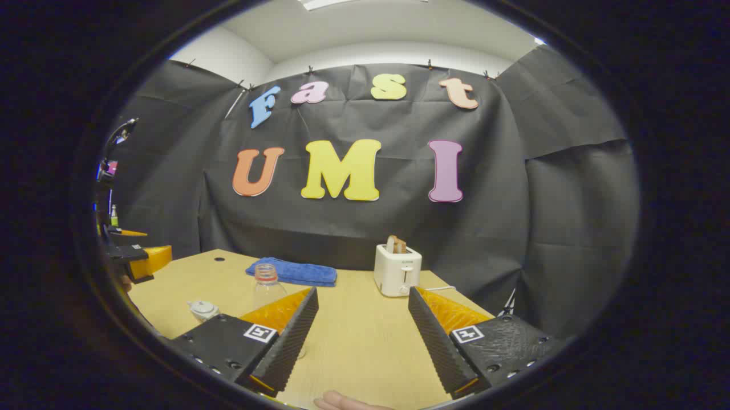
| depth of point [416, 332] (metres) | 0.320 |
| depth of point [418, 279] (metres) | 0.528 |
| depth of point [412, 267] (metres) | 0.513 |
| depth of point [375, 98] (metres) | 0.826 |
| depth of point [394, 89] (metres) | 0.813 |
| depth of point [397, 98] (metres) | 0.805 |
